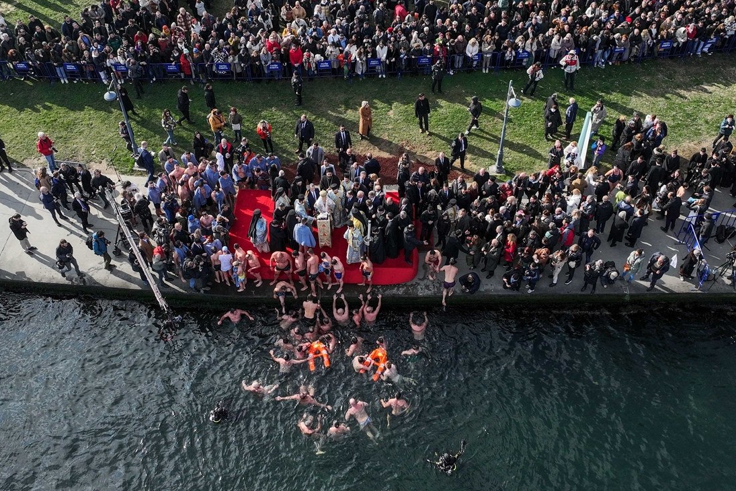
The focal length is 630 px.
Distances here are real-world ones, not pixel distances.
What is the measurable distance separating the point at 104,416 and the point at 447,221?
12.0 metres

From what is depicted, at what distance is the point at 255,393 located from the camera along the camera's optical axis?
18.7 meters

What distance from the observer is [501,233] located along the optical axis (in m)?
19.8

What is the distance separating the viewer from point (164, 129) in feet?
87.7

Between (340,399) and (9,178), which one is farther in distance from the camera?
(9,178)

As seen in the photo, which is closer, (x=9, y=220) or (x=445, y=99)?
(x=9, y=220)

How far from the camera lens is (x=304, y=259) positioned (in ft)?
67.7

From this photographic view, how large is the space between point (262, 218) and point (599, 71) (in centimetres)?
1745

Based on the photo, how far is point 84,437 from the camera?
17928mm

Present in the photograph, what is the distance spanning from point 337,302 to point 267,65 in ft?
41.9

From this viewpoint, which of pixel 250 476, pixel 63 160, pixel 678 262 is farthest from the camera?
pixel 63 160

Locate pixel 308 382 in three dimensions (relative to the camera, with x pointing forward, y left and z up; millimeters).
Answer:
(18829, 1766, -4080)

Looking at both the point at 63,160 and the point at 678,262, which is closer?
the point at 678,262

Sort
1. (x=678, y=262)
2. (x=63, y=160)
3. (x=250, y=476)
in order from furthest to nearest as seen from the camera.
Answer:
1. (x=63, y=160)
2. (x=678, y=262)
3. (x=250, y=476)

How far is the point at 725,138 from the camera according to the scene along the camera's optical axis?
2411 centimetres

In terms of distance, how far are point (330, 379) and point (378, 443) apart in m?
2.44

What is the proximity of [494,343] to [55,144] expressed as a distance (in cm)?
1963

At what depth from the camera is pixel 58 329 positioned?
20595mm

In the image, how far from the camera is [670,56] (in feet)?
96.4

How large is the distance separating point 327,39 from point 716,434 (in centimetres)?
2116

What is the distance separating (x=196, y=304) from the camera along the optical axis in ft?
69.6

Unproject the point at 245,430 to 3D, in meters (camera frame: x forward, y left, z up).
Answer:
(17.95, 3.48, -5.25)

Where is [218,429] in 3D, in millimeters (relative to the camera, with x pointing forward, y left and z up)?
(17998, 4283, -5252)
